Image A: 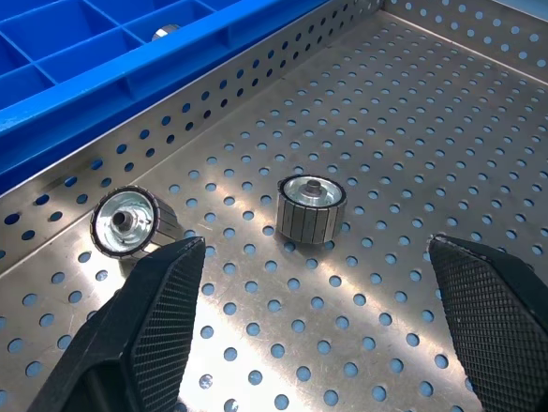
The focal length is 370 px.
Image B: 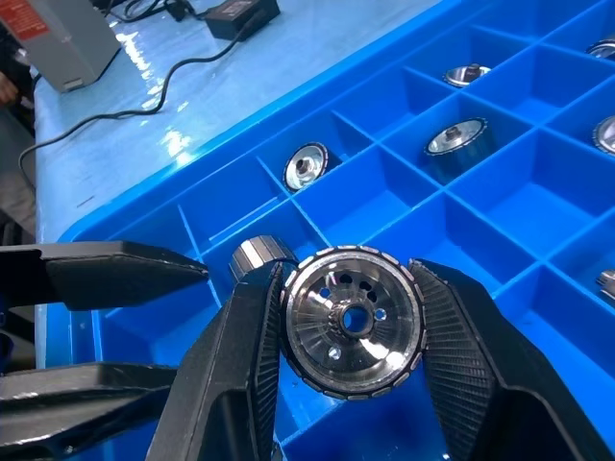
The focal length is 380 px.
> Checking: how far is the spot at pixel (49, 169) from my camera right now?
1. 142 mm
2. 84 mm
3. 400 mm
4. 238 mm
3. 400 mm
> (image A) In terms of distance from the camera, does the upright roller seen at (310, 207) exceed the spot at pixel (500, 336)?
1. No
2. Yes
2. Yes
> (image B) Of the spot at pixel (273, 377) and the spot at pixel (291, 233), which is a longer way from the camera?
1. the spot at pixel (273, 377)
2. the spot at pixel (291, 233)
2. the spot at pixel (291, 233)
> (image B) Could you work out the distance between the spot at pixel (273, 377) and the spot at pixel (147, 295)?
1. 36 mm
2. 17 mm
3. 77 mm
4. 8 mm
3. 77 mm
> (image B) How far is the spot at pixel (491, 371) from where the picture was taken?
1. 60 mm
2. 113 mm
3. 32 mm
1. 60 mm
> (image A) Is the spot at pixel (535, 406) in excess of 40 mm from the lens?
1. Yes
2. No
1. Yes
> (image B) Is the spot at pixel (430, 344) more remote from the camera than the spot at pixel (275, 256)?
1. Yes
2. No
2. No
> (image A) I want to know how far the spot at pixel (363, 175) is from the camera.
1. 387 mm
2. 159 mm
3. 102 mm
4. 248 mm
4. 248 mm
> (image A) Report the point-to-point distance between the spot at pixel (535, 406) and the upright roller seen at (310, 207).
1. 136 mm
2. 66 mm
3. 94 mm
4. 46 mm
1. 136 mm
